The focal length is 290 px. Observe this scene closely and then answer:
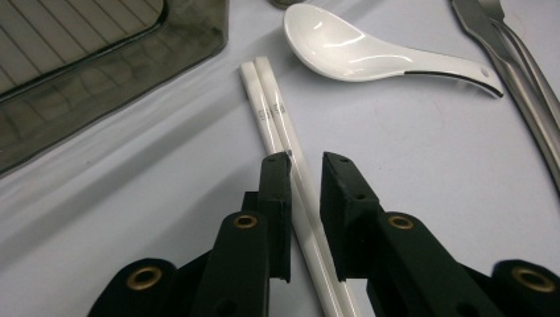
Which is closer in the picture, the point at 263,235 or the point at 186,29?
the point at 263,235

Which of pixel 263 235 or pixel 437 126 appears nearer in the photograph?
pixel 263 235

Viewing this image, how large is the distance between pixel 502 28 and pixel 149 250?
0.25 meters

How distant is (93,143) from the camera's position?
0.12 meters

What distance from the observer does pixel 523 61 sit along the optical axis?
179 millimetres

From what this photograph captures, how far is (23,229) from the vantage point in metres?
0.10

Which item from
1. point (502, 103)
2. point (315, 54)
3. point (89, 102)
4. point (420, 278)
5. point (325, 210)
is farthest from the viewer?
point (502, 103)

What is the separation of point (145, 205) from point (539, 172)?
196mm

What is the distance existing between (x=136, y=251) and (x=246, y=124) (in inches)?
2.74

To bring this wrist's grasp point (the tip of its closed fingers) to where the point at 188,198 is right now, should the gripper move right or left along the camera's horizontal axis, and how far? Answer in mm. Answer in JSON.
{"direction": "left", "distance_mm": 47}

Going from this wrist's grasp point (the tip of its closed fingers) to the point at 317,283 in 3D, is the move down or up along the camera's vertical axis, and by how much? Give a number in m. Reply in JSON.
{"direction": "down", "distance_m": 0.041}

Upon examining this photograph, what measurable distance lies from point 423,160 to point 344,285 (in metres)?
0.08

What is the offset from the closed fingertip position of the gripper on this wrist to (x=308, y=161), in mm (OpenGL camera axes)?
(3, 6, -13)

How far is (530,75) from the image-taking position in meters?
0.17

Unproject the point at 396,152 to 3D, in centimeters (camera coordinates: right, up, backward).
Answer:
(5.8, 0.3, -14.3)

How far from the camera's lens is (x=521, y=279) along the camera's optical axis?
5.3 centimetres

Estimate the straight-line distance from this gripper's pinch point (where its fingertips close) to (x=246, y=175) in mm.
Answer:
27

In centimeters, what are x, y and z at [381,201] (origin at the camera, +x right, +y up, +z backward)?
(4.6, -2.0, -13.1)

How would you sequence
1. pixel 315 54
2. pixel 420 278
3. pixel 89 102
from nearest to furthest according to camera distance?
pixel 420 278
pixel 89 102
pixel 315 54

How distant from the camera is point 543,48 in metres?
0.20

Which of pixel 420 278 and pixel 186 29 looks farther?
pixel 186 29

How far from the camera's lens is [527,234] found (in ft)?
0.44

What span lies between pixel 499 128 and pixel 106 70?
7.72 inches

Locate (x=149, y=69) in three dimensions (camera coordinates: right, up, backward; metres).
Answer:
(-0.056, 0.038, -0.122)

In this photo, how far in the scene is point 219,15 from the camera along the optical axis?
0.423 feet

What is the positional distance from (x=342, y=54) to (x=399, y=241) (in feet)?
0.37

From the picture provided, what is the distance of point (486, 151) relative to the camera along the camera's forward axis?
15.2 centimetres
